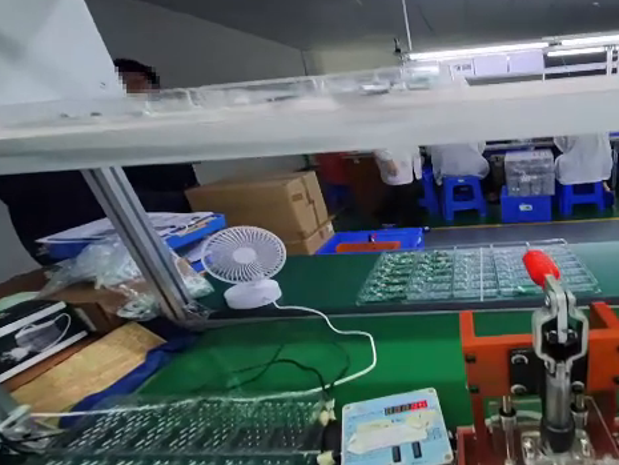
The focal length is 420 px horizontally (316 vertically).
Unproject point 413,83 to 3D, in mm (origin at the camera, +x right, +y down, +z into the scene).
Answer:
(75, -148, 304)

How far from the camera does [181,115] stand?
15.17 inches

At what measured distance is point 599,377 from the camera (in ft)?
0.86

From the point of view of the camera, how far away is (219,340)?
3.329 ft

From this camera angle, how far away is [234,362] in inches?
34.60

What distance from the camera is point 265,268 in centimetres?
101.0

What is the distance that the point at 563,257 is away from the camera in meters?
0.87

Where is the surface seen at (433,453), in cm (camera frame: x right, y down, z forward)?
(12.9, 31.8, 43.0)

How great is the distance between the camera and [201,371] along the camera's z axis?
868 mm

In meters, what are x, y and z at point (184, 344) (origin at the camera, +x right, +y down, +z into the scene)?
(-0.240, 0.309, 1.002)

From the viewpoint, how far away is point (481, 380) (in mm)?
291

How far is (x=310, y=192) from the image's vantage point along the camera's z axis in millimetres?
2535
